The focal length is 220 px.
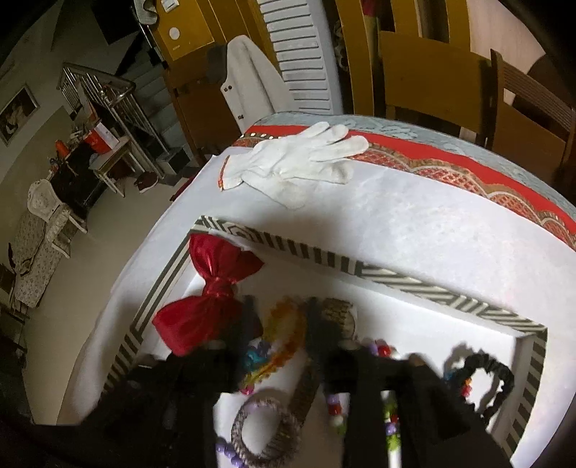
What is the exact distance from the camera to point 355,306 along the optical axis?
0.500 ft

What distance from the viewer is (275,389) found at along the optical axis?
0.135 meters

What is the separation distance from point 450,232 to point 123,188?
2923mm

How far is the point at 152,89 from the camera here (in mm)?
1849

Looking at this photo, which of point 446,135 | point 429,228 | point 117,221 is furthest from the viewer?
point 117,221

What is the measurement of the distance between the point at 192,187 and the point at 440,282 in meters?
0.318

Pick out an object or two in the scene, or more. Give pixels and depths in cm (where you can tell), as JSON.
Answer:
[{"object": "metal railing", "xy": [104, 93]}, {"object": "white garment", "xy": [252, 82], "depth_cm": 57.5}, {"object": "white louvred door", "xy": [302, 54]}, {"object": "orange bead string", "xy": [288, 328]}, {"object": "red bow", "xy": [205, 309], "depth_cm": 15.7}]

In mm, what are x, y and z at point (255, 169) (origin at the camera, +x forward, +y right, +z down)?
(256, -28, -94)

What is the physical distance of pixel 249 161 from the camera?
271 mm

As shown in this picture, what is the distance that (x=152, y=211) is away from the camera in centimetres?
163.1

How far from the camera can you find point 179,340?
0.142 metres

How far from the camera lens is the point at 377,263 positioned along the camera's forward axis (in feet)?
0.552

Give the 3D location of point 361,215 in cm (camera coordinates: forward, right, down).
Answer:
(19.7, 7.8, -2.9)

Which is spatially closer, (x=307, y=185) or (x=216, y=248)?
(x=216, y=248)

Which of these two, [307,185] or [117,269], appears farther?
[117,269]

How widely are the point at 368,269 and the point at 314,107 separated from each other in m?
0.851

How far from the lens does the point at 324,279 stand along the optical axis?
170mm

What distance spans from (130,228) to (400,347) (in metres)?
2.056
